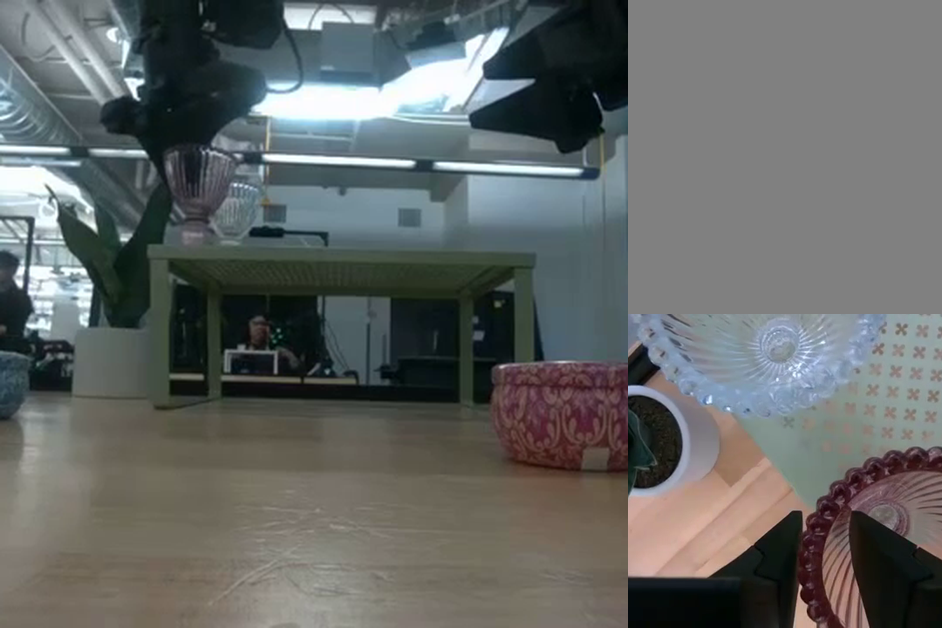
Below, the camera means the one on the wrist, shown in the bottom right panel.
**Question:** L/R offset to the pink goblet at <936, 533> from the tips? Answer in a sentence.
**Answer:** The side offset from the fingertips to the pink goblet at <936, 533> works out to 4.9 centimeters right.

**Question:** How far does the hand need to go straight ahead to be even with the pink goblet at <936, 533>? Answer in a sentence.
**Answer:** The approach-axis offset between the TCP and the pink goblet at <936, 533> is 0.9 centimeters.

